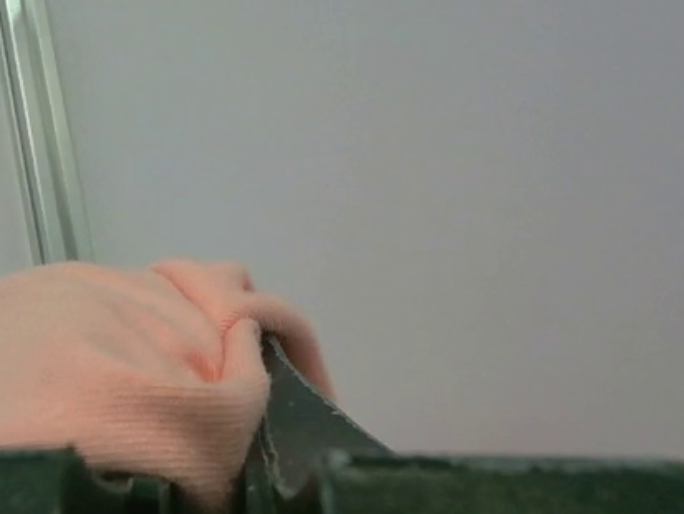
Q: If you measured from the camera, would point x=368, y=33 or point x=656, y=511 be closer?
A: point x=656, y=511
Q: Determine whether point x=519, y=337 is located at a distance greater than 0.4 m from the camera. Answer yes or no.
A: no
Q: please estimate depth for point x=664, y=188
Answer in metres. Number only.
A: 0.233
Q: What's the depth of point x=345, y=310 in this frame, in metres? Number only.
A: 0.317
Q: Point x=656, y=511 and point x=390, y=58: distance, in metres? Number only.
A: 0.274
